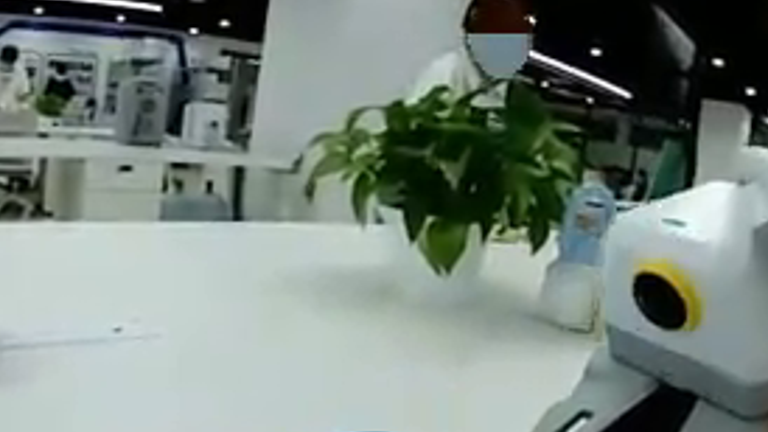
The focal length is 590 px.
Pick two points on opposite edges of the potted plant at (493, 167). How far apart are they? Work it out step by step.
Actual size ≈ 32.9 cm
Endpoints: (352, 204), (575, 146)
Size in the image = √((575 − 352)² + (204 − 146)²) = 230 px
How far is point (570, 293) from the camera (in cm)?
77.8
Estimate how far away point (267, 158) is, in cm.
311.2
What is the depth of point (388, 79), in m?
3.100
